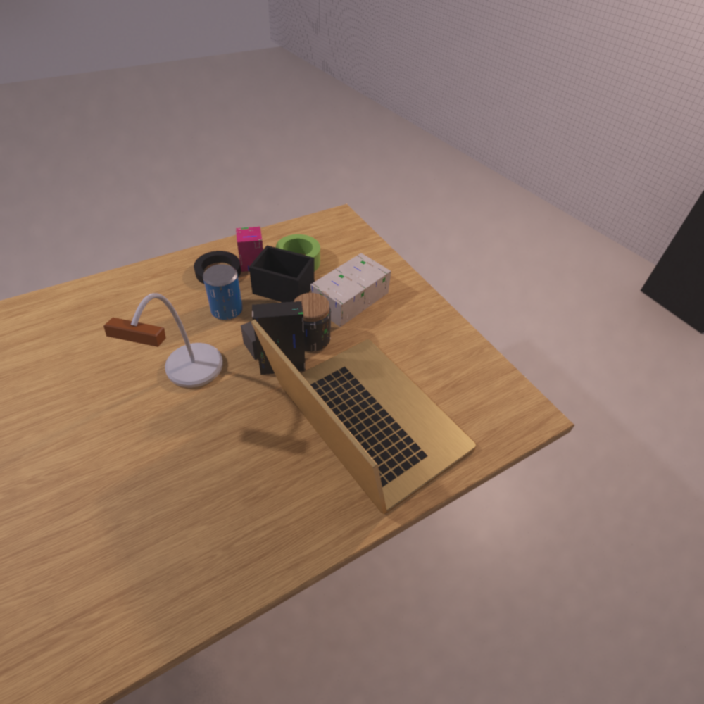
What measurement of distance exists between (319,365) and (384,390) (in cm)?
15.1

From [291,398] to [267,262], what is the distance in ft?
1.321

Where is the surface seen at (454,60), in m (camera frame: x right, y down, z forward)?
(0.714, -2.035, 3.445)

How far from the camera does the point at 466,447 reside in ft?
3.061

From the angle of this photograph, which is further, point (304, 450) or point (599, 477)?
point (599, 477)

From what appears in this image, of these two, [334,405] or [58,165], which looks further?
[58,165]

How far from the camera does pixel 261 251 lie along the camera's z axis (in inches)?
46.86

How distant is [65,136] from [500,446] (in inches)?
156.44

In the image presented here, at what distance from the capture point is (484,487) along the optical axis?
1.890 metres

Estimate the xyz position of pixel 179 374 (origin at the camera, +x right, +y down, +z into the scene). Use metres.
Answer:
(-0.352, 0.045, 1.010)

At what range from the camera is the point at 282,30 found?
4982 millimetres

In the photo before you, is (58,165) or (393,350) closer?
(393,350)

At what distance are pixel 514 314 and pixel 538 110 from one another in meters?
1.457

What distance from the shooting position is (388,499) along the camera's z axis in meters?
0.856

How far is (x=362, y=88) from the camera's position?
4359 mm

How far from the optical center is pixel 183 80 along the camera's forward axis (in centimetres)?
440.2

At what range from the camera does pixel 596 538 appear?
177.6 cm
